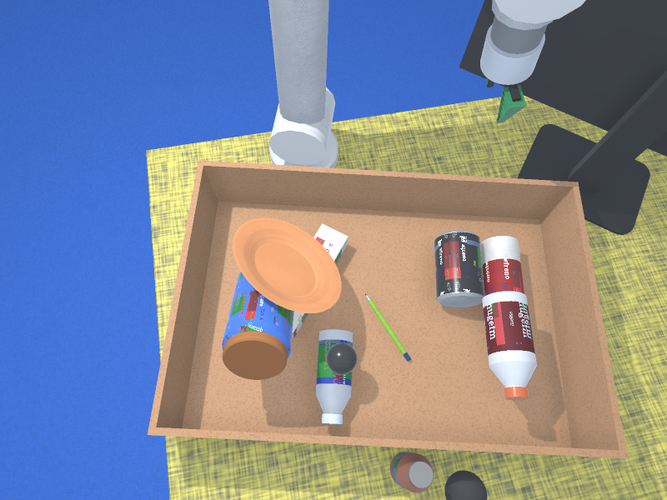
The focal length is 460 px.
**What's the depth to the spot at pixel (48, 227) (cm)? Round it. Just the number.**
145

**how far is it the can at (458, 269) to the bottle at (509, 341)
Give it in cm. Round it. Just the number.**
14

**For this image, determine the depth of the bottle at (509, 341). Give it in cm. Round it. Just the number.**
62

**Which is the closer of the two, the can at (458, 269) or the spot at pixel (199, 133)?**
can at (458, 269)

